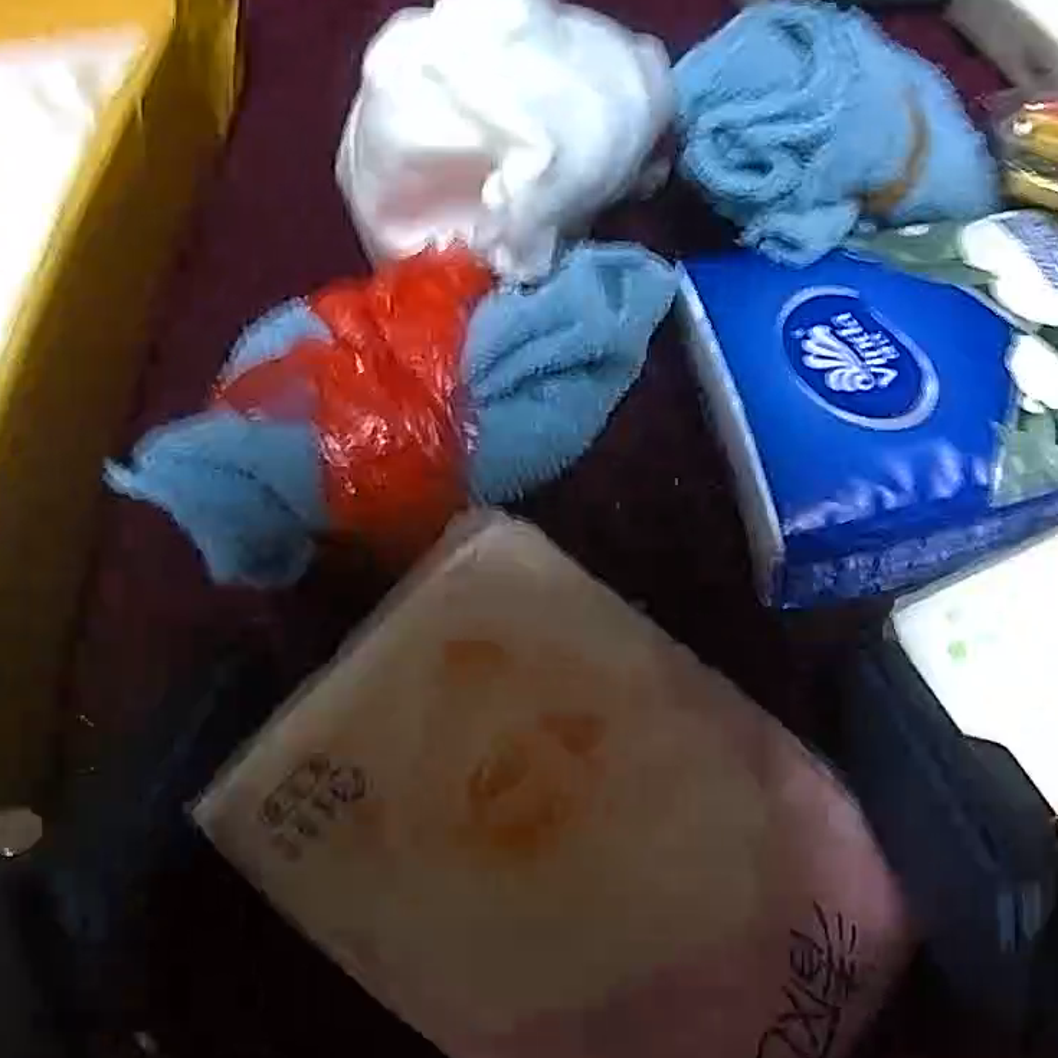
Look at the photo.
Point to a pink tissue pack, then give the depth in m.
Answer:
(562,861), 0.085 m
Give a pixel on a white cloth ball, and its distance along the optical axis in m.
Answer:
(504,112), 0.115 m
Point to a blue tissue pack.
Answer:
(921,400)
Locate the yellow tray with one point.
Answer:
(58,343)
